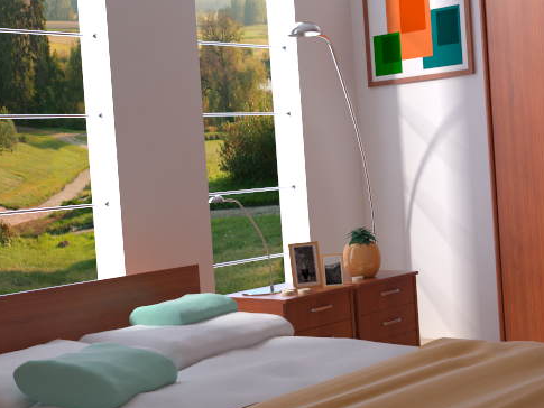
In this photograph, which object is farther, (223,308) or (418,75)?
(418,75)

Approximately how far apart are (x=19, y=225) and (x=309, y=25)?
257 centimetres

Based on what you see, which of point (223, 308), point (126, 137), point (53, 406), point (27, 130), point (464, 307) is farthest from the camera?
point (27, 130)

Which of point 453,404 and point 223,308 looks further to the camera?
point 223,308

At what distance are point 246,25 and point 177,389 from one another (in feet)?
14.5

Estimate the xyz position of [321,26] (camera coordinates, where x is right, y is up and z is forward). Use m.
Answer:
(0.26, 0.92, 5.16)

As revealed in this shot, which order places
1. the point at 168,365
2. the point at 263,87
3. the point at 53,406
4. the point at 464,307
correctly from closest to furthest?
the point at 53,406
the point at 168,365
the point at 464,307
the point at 263,87

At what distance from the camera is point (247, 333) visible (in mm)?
3530

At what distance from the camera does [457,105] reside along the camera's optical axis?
4942mm

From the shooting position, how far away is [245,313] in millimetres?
3744

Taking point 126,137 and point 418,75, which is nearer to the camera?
point 126,137

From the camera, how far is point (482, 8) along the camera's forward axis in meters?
4.28

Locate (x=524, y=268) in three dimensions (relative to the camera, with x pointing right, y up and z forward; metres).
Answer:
(1.08, -0.28, 4.24)

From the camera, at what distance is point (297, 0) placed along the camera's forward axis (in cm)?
503

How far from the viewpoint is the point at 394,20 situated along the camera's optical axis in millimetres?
5148

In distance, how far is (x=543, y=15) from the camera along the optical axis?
4094mm

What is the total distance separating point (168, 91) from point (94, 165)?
46 cm

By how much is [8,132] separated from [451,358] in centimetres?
388

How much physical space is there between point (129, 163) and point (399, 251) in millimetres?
1698

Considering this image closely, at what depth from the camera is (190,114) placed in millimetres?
4471

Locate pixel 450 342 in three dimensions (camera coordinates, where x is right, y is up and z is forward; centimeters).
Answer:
(56, -43, 310)

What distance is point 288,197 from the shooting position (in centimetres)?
513

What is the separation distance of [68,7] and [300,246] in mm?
2933
